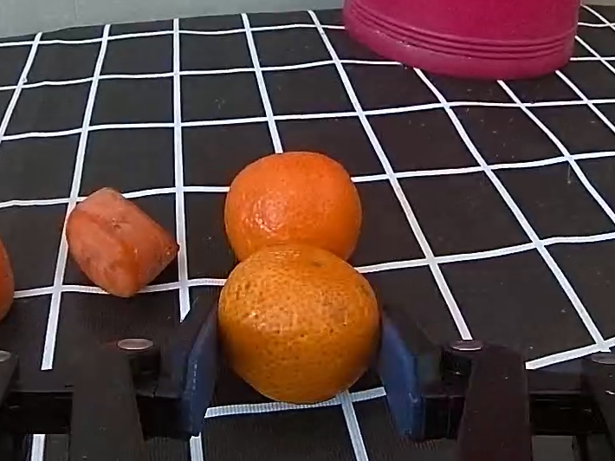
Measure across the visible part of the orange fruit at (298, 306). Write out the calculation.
Real size ≈ 3.5 cm
Edges: (298, 243), (298, 402)
Apparent size = 402 − 243 = 159 px
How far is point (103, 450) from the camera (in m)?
0.071
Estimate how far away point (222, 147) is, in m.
0.251
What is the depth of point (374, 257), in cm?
20.2
